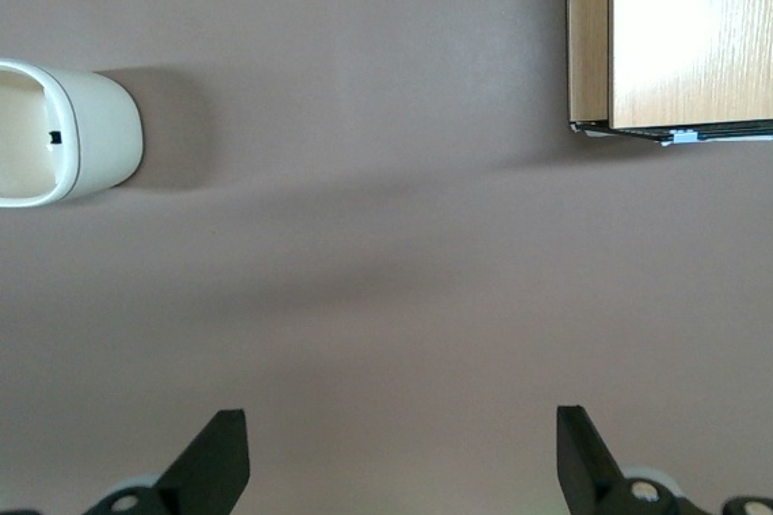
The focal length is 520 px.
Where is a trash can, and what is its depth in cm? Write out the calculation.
Location: (82, 136)
Opposite edges: (71, 72), (71, 197)
Size in the image = 197 - 72 = 125 px
Physical size ≈ 11.7 cm
Depth = focal length × physical size / size in the image = 520 × 11.7 / 125 = 48.7 cm
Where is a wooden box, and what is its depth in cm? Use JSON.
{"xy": [705, 14], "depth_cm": 41.6}
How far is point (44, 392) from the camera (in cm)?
65.4
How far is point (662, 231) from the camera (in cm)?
60.6
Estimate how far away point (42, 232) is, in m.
0.61
